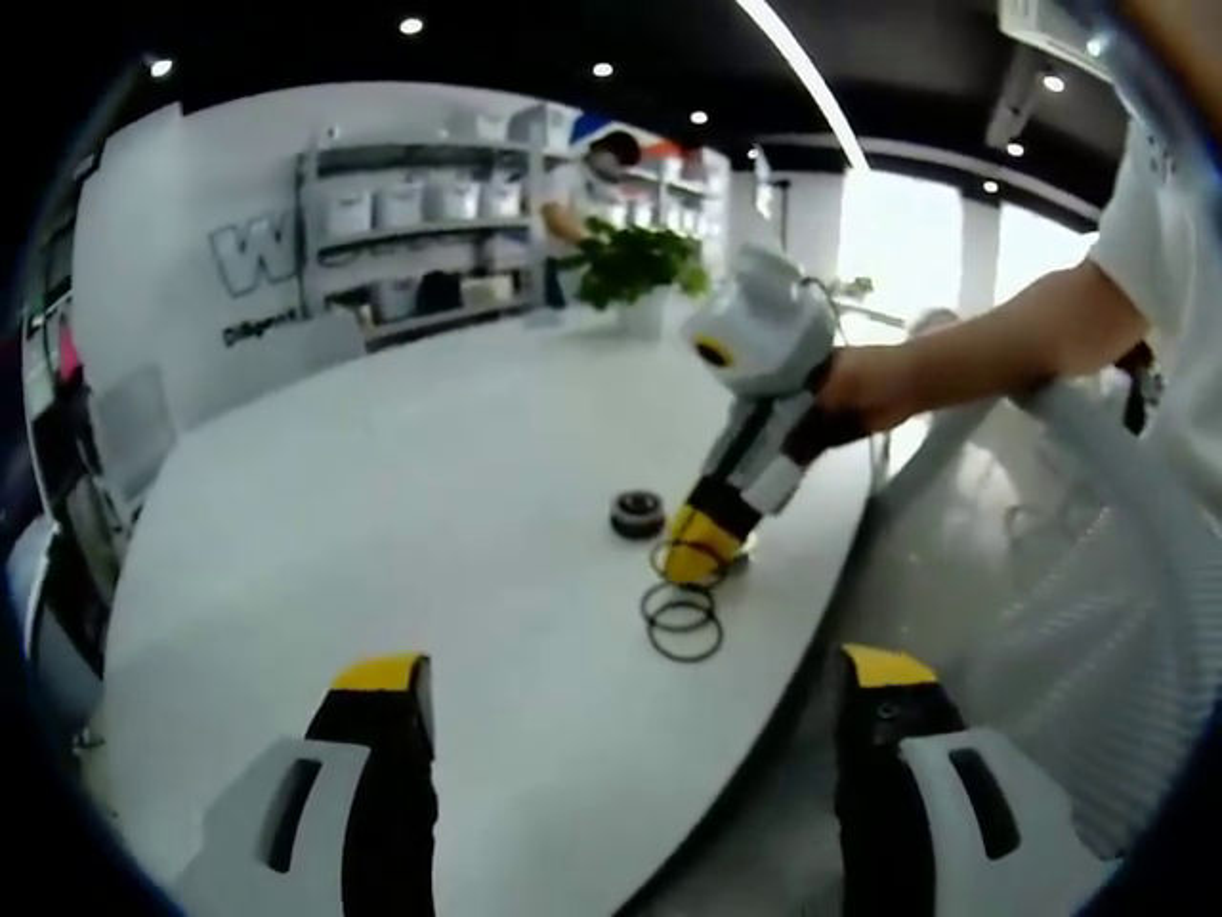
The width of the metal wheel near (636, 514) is 3.9 centimetres.
